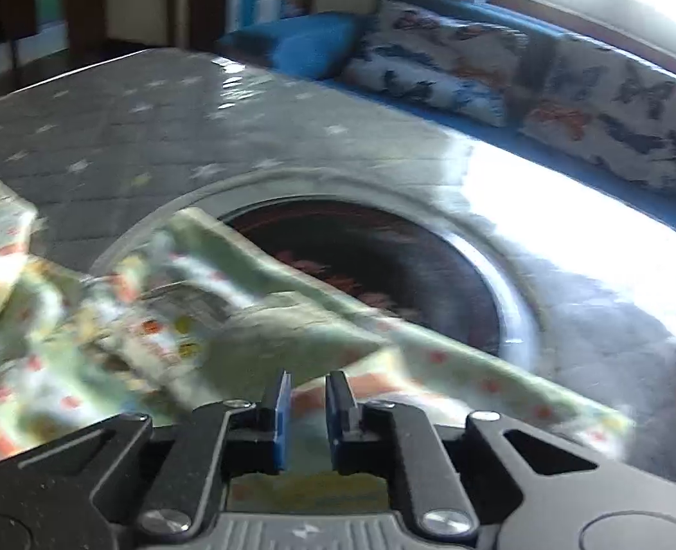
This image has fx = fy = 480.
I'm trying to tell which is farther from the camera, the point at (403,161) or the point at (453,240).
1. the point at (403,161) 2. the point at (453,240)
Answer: 1. the point at (403,161)
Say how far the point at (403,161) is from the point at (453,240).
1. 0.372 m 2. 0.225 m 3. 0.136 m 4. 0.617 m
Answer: 3. 0.136 m
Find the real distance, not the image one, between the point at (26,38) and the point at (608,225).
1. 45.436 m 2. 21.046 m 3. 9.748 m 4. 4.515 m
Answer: 4. 4.515 m
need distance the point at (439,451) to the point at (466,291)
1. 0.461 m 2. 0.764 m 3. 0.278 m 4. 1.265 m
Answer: 3. 0.278 m
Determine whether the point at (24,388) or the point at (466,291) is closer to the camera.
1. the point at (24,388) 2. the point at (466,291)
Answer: 1. the point at (24,388)
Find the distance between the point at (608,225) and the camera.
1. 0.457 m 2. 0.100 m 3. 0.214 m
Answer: 1. 0.457 m
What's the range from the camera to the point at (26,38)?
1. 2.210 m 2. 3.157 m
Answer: 2. 3.157 m
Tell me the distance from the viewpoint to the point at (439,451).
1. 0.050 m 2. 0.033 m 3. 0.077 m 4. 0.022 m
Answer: 3. 0.077 m
